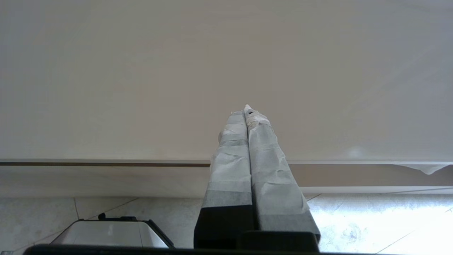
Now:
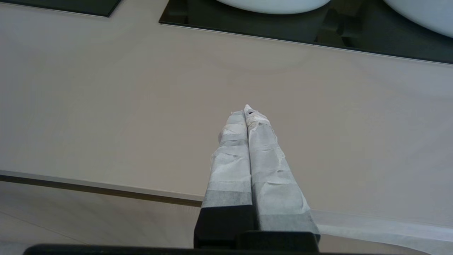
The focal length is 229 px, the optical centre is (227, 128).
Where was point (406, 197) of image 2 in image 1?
[404, 134]
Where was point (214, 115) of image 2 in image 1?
[186, 60]
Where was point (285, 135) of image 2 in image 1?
[271, 76]
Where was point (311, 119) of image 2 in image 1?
[302, 54]
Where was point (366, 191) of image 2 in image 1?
[363, 132]
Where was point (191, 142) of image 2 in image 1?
[161, 97]
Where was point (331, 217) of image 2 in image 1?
[324, 165]
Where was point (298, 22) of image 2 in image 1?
out of view
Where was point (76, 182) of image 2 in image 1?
[34, 161]
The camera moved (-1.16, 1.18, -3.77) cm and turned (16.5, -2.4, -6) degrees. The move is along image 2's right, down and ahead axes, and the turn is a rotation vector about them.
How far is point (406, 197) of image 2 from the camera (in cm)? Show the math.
Same point in image 1: (404, 134)
Lens distortion: small
With the camera's turn undone = (404, 134) rotated by (-16.5, 2.4, 6) degrees = (427, 225)
Shift in y = 225 - 197 = 28 px
Pixels from centre = 225 - 128 = 97 px
Depth = (focal length · move down - pixels from centre · move ahead) / shift = (229 · 1.18 - 97 · (-3.77)) / 28 = (270.22 - (-365.69)) / 28 = 635.91 / 28 = 22.7 cm
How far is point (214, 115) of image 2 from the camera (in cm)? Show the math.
Same point in image 1: (186, 60)
Lens distortion: small
With the camera's turn undone = (186, 60) rotated by (-16.5, 2.4, 6) degrees = (201, 125)
Shift in x = 201 - 214 = -13 px
Pixels from centre = 201 - 227 = -26 px
Depth = (focal length · move right - pixels from centre · move ahead) / shift = (229 · (-1.16) - (-26) · (-3.77)) / (-13) = (-265.64 - 98.02) / (-13) = -363.66 / (-13) = 28.0 cm
